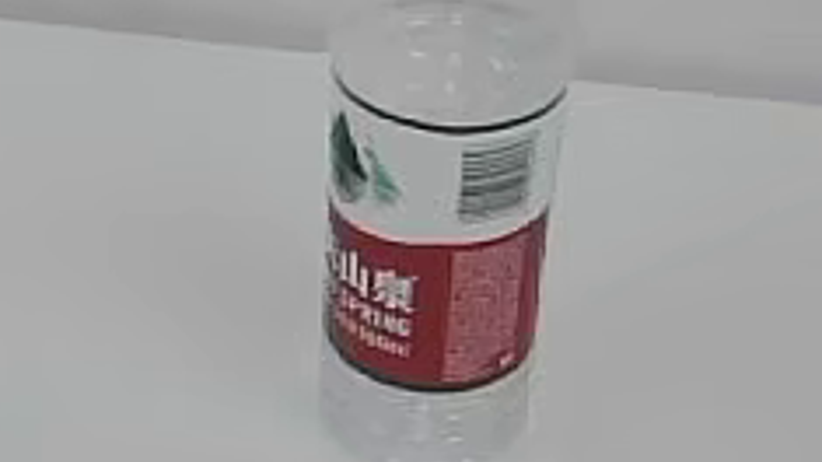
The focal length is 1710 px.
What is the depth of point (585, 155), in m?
0.64
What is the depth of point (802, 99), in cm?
69.7
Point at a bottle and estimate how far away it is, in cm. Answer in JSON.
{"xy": [459, 15], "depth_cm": 41.6}
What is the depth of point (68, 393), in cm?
52.0
